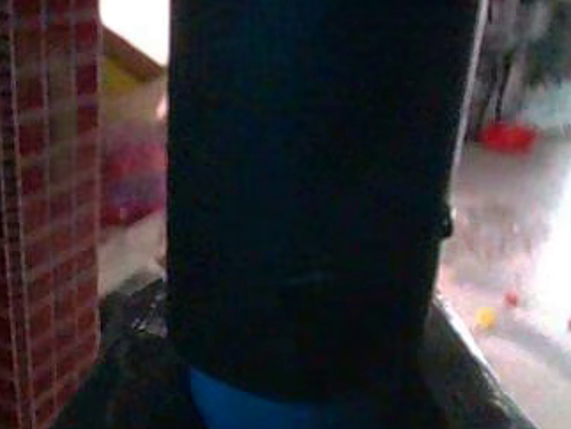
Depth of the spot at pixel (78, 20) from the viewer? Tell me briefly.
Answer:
Looks like 81.0cm.
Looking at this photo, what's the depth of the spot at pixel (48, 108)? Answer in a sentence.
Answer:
Its depth is about 79.7cm.
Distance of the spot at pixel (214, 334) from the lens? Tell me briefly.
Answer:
Maybe 6.3cm.
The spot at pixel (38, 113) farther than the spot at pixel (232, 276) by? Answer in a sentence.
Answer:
The spot at pixel (38, 113) is 72.0cm farther back.
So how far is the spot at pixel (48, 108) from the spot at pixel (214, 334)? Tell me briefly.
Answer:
Just about 79.0cm.
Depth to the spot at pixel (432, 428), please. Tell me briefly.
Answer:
Approximately 6.6cm.
